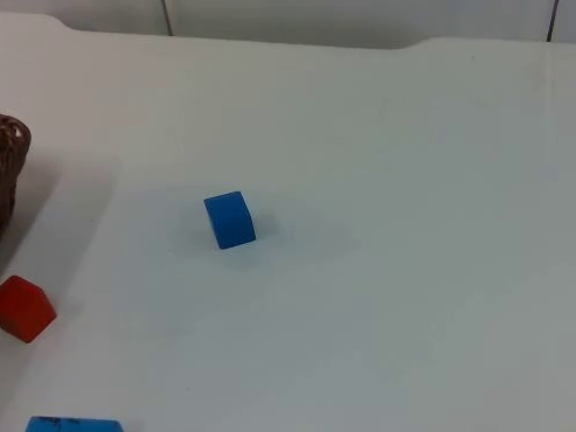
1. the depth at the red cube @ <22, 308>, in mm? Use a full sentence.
The depth of the red cube @ <22, 308> is 474 mm.
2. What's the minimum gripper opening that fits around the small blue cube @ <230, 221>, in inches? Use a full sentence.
The width across the small blue cube @ <230, 221> works out to 1.2 in.
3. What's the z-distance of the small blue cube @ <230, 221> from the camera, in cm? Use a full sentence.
From the viewpoint of this photo, the small blue cube @ <230, 221> is 52.6 cm away.
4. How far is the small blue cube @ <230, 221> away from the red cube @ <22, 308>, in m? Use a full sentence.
The Euclidean distance from the small blue cube @ <230, 221> to the red cube @ <22, 308> measures 0.152 m.
